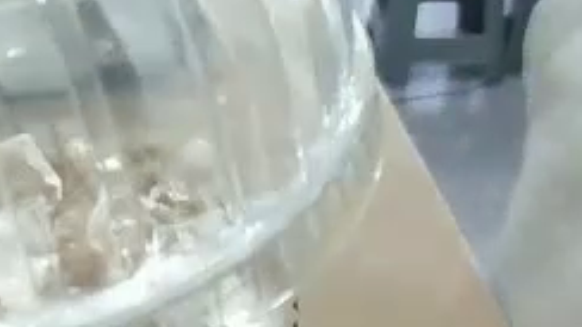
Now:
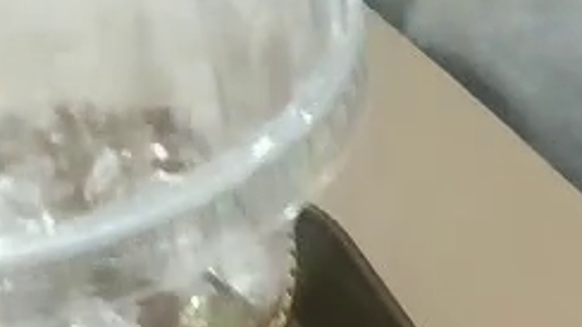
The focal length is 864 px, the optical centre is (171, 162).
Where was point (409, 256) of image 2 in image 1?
out of view
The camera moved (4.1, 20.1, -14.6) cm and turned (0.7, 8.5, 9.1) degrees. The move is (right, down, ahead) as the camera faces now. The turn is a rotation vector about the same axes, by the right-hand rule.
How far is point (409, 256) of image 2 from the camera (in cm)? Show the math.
In image 1: out of view, so can't triangulate
Estimated depth: about 27.8 cm
